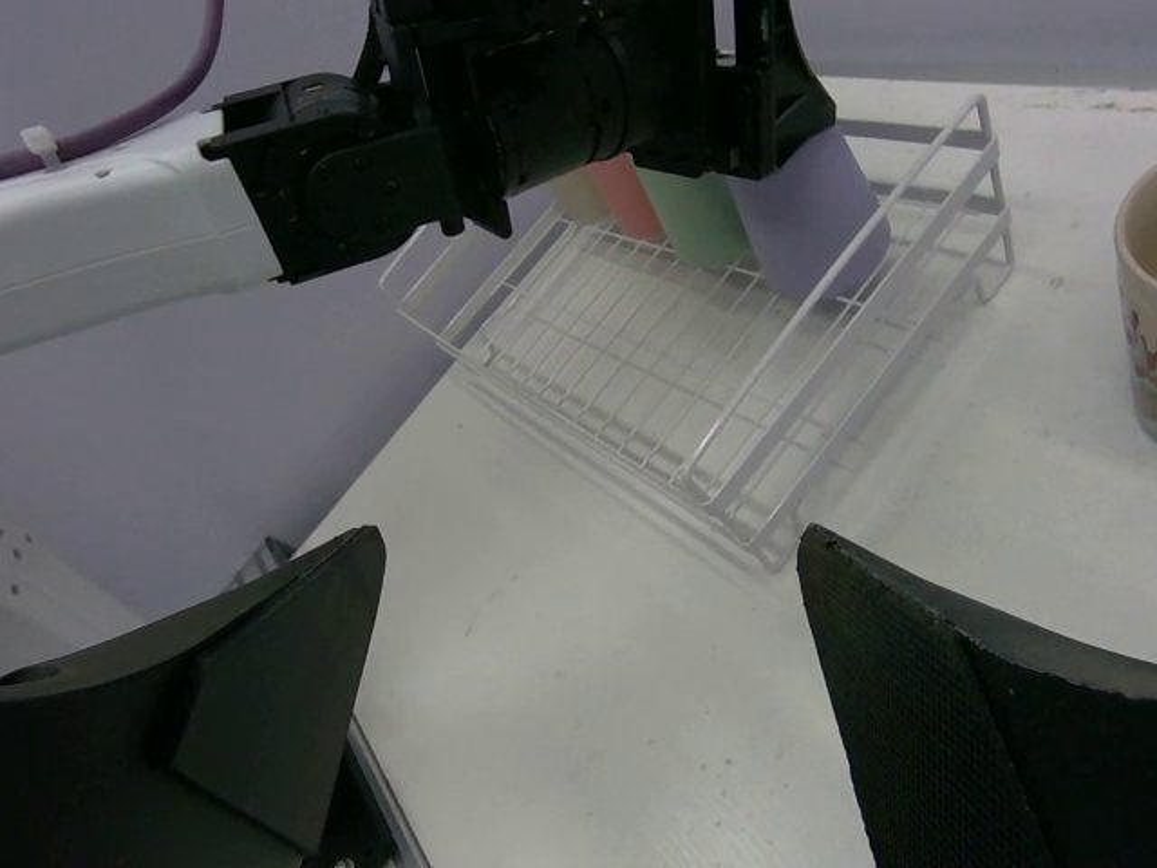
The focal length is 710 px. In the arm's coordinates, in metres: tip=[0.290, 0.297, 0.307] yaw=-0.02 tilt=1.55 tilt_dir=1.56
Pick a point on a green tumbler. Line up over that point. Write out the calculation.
Green tumbler: pixel (696, 212)
Spot straight below the gripper: (903, 794)
Offset right in the picture ≈ -0.023 m
Offset up in the picture ≈ 0.362 m
Picture right, in the arm's axes = (cos(yaw), sin(yaw)) = (cos(-0.02), sin(-0.02)) = (1.000, -0.020)
Picture up, in the arm's axes = (-sin(yaw), cos(yaw)) = (0.020, 1.000)
Move = offset right × picture right + offset up × picture up = -0.023 × (1.000, -0.020) + 0.362 × (0.020, 1.000) = (-0.016, 0.362) m
Goal = tip + move = (0.290, 0.297) + (-0.016, 0.362) = (0.274, 0.659) m
Length of the move = √((-0.016)² + 0.362²) = 0.362 m
Lined up before moving (within 0.02 m)? 0.362 ≥ 0.02, so no
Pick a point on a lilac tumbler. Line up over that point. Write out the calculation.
Lilac tumbler: pixel (805, 212)
Spot straight below the gripper: (903, 794)
Offset right in the picture ≈ 0.047 m, after correcting for the viewing angle (in raw pixels, the point is left of the landing spot)
Offset up in the picture ≈ 0.292 m
Picture right, in the arm's axes = (cos(yaw), sin(yaw)) = (cos(-0.02), sin(-0.02)) = (1.000, -0.020)
Picture up, in the arm's axes = (-sin(yaw), cos(yaw)) = (0.020, 1.000)
Move = offset right × picture right + offset up × picture up = 0.047 × (1.000, -0.020) + 0.292 × (0.020, 1.000) = (0.053, 0.291) m
Goal = tip + move = (0.290, 0.297) + (0.053, 0.291) = (0.343, 0.588) m
Length of the move = √(0.053² + 0.291²) = 0.296 m
Lined up before moving (within 0.02 m)? 0.296 ≥ 0.02, so no
